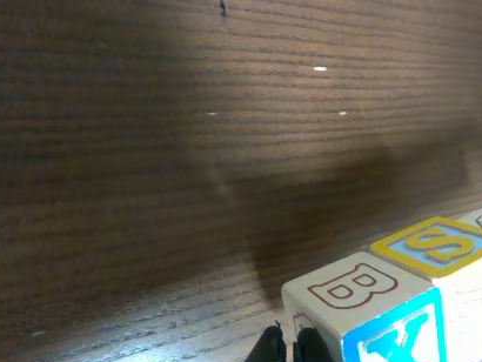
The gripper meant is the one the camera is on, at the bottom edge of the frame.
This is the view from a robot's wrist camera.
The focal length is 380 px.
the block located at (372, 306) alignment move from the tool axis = right: 1.9 cm and up: 1.4 cm
